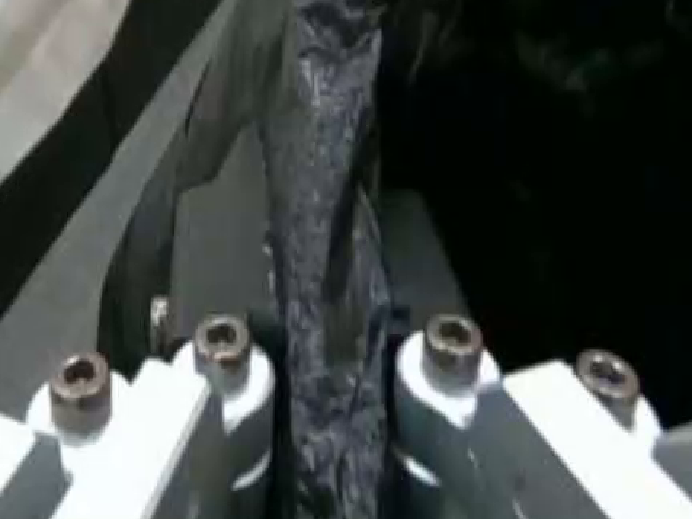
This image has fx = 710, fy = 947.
how far apart the spot at x=416, y=458 and the spot at x=83, y=114
Give it in millimeters. Digits only.
394
Which is the more faraway one, the spot at x=416, y=458 or the spot at x=83, y=114?
spot at x=83, y=114
Let me know the depth of the spot at x=185, y=310. Give it in millimeters. Digits only.
99
